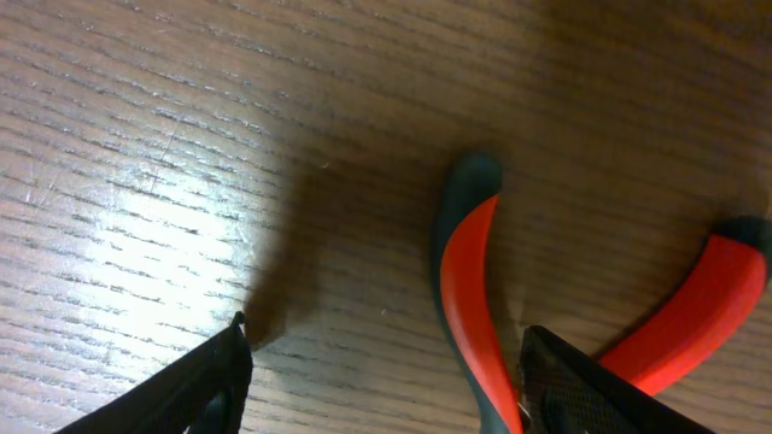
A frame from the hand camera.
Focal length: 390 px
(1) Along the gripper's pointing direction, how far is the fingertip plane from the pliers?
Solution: About 8 millimeters.
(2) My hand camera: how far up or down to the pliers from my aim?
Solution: 5 millimeters up.
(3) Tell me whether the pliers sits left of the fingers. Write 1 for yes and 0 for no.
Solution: 0
